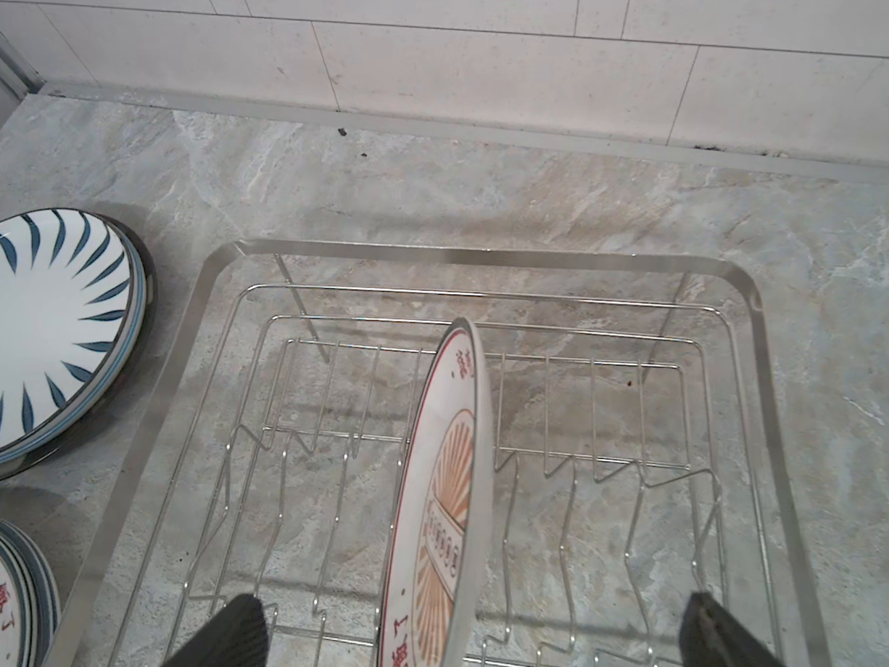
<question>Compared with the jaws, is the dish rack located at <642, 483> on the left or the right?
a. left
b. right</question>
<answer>b</answer>
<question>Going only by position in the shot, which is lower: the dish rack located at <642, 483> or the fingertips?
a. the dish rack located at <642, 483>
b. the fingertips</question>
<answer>b</answer>
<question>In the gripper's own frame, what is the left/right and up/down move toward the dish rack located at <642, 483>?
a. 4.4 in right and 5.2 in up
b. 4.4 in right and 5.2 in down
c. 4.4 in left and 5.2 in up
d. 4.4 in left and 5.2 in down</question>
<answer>b</answer>
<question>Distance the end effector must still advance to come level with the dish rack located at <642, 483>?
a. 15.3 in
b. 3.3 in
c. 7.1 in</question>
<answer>c</answer>
